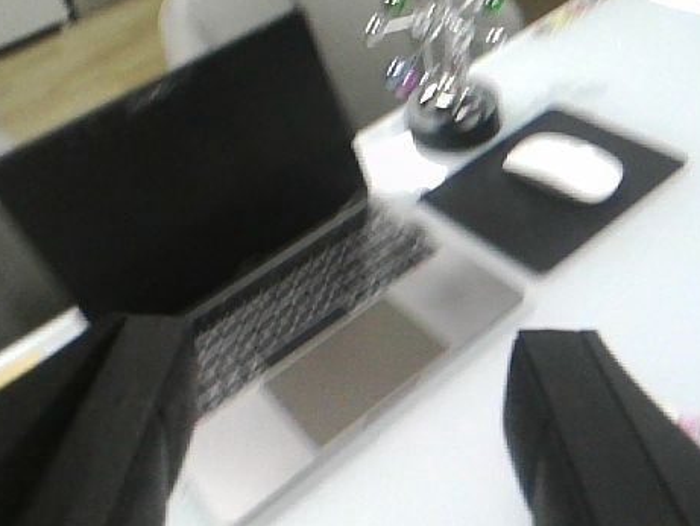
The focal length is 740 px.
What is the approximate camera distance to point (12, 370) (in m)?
0.603

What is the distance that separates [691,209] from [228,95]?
1.379 feet

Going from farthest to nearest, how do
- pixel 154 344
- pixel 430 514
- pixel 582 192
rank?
pixel 582 192 > pixel 430 514 > pixel 154 344

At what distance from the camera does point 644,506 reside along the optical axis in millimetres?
78

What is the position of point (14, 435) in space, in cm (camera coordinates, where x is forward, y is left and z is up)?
(8.0, 3.5, -1.8)

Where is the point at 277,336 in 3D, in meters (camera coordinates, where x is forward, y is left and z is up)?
(0.646, 0.062, -0.063)

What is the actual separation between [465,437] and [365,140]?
0.389 metres

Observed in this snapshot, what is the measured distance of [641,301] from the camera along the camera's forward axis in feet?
1.994

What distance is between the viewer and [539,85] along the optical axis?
0.840 m

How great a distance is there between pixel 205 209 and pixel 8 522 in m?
0.591

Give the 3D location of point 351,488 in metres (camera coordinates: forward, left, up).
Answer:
(0.549, -0.001, -0.160)

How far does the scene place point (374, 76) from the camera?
0.991 m

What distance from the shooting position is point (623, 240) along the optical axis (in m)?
0.655

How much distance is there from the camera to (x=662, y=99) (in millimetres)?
778

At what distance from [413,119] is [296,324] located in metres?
0.278

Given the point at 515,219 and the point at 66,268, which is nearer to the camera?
the point at 66,268

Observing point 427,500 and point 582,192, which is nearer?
point 427,500

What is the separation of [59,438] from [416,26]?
71.2cm

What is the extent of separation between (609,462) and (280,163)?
61.3 centimetres

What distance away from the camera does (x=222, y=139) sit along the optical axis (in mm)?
636

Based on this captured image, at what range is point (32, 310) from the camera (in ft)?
3.090

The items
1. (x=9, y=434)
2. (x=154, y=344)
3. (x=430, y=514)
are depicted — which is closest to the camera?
(x=9, y=434)

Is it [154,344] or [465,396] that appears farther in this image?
[465,396]
